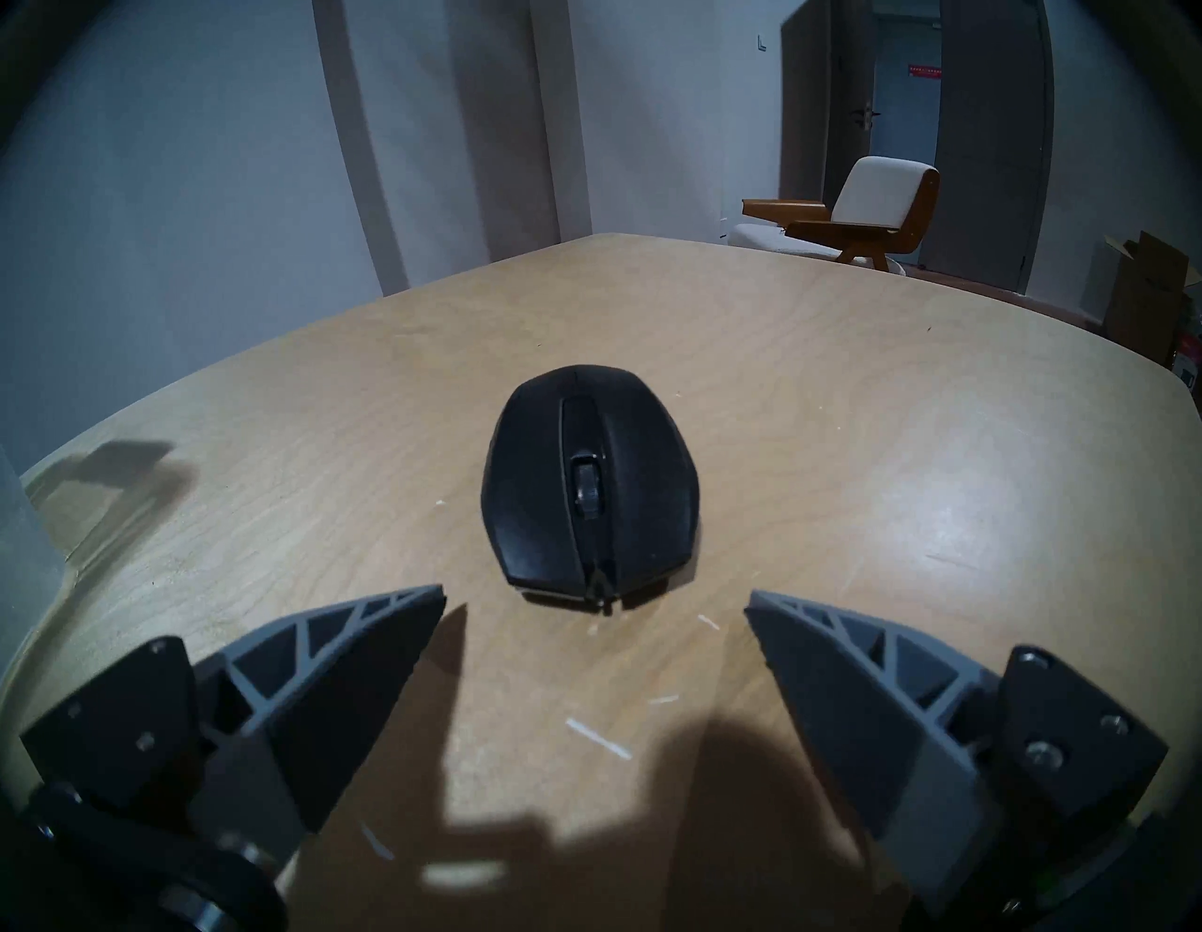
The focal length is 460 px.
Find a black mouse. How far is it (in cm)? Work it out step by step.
Location: (590, 496)
Opposite edges: (486, 528), (683, 441)
Span in the image = √((683 - 486)² + (528 - 441)²) = 215 px
Real span ≈ 6.1 cm
Distance from the camera = focal length × real span / span in the image = 460 × 6.1 / 215 = 13.1 cm
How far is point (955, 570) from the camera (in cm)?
12.1
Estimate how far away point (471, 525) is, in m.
0.156
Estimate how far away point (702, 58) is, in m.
1.642
